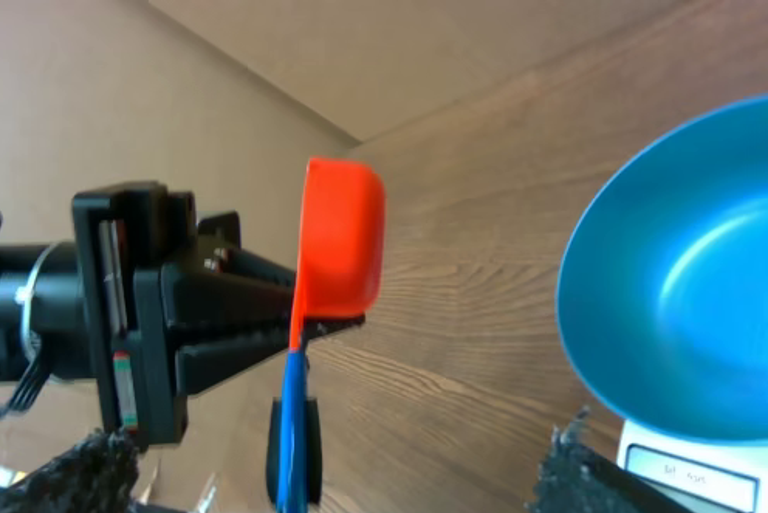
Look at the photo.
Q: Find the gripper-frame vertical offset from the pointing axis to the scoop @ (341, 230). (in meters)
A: Up: 0.021 m
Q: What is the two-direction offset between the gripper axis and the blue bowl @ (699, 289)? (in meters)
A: Right: 0.205 m, down: 0.055 m
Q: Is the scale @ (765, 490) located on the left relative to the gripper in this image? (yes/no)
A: No
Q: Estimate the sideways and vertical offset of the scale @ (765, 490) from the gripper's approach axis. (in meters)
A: Right: 0.207 m, down: 0.126 m
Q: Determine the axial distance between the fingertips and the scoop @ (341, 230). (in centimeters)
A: 7.3 cm
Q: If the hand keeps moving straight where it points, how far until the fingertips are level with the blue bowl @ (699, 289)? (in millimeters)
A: 190 mm
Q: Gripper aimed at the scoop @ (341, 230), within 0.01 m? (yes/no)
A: No
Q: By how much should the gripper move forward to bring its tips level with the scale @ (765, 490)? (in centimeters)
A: 10.9 cm
